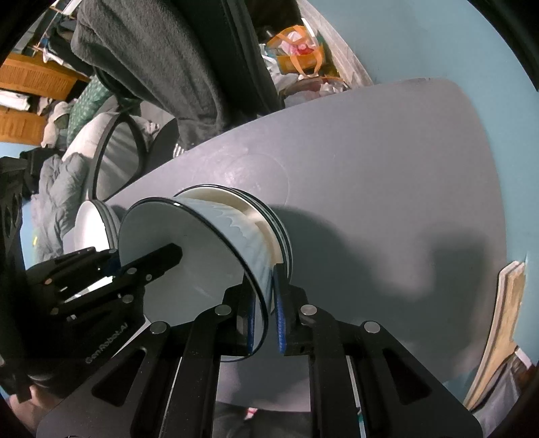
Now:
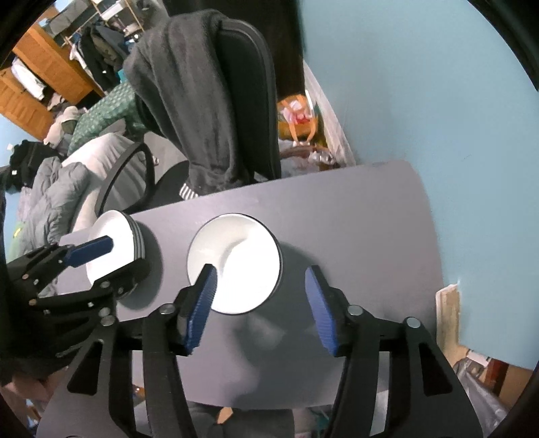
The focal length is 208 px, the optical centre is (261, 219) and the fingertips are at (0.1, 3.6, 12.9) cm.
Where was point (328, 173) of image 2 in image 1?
[341, 95]
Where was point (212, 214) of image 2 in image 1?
[191, 178]
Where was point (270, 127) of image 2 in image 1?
[246, 54]
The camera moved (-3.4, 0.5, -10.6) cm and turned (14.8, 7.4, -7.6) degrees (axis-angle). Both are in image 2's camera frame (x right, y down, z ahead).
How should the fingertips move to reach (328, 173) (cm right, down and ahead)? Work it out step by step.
Same point in image 1: (341, 95)
Lens distortion: too large to triangulate
Depth by eye ~ 31.8 cm
Right of the camera ~ 10.8 cm
Down from the camera ~ -7.5 cm
From the fingertips = (right, down, depth) - fingertips = (10.8, -7.5, 31.8) - (0.1, 3.6, 12.9) = (10.7, -11.1, 18.9) cm
Between the fingers? no
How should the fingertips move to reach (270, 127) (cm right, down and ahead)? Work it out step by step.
Same point in image 1: (246, 54)
Lens distortion: noticeable, but triangulation still works here
With the camera's turn undone = (246, 54) rotated by (-14.8, -7.4, 7.6) degrees = (239, 125)
Shift in x = 239 - 270 = -31 px
Pixels from centre = 239 - 261 = -22 px
Depth = (focal length * move right - pixels from centre * move ahead) / shift = (208 * (-3.4) - (-22) * (-10.6)) / (-31) = (-707.2 - 233.2) / (-31) = -940.4 / (-31) = 30.3 cm
Right of the camera ~ 1.4 cm
Down from the camera ~ -14.4 cm
From the fingertips = (right, down, depth) - fingertips = (1.4, -14.4, 30.3) - (0.1, 3.6, 12.9) = (1.3, -18.0, 17.4) cm
Between the fingers? no
